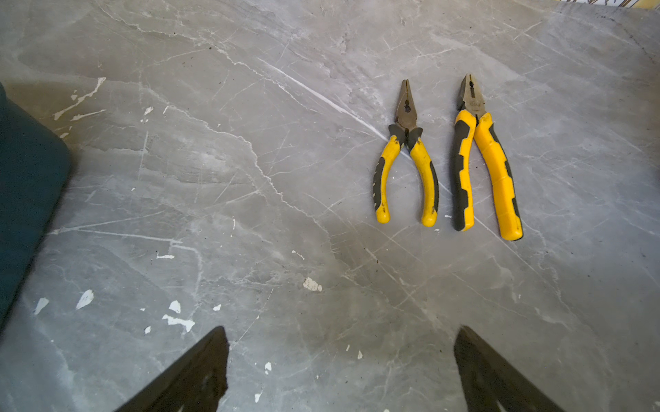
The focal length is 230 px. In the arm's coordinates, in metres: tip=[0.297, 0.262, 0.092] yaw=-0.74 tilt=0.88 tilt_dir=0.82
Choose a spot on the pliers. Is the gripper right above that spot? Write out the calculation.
Pliers: at (404, 130)
Spot straight below the gripper: (335, 329)
Offset right in the image ≈ 0.066 m
Offset up in the image ≈ 0.168 m
Image right, in the arm's axes = (cos(yaw), sin(yaw)) = (cos(-0.74), sin(-0.74)) = (0.738, -0.674)
Image up, in the arm's axes = (-sin(yaw), cos(yaw)) = (0.674, 0.738)
Move = offset right * image right + offset up * image up = 0.066 * (0.738, -0.674) + 0.168 * (0.674, 0.738) = (0.162, 0.080) m
Goal = tip + move = (0.297, 0.262) + (0.162, 0.080) = (0.459, 0.342) m
Length of the move = sqrt(0.162^2 + 0.080^2) = 0.181 m
Lined up (within 0.02 m)? 0.181 >= 0.02, so no
